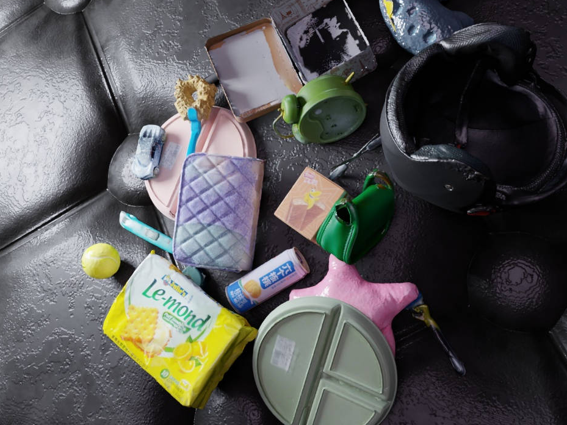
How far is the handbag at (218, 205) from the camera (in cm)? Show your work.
Edge pixels: (224, 155), (210, 269)
True size ≈ 19.3 cm
Apparent size = √((224 − 210)² + (269 − 155)²) = 115 px
Focal length ≈ 560 px
Depth = focal length × true size / apparent size = 560 × 19.3 / 115 = 94.0 cm
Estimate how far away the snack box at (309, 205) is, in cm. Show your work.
Edge pixels: (328, 178), (294, 230)
True size ≈ 10.0 cm
Apparent size = √((328 − 294)² + (230 − 178)²) = 62 px
Depth = focal length × true size / apparent size = 560 × 10.0 / 62 = 90.3 cm
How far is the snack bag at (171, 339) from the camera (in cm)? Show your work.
Edge pixels: (122, 288), (229, 369)
True size ≈ 21.9 cm
Apparent size = √((229 − 122)² + (369 − 288)²) = 134 px
Depth = focal length × true size / apparent size = 560 × 21.9 / 134 = 91.5 cm
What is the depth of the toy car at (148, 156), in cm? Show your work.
Edge pixels: (154, 124), (142, 180)
True size ≈ 10.4 cm
Apparent size = √((154 − 142)² + (180 − 124)²) = 57 px
Depth = focal length × true size / apparent size = 560 × 10.4 / 57 = 102.2 cm
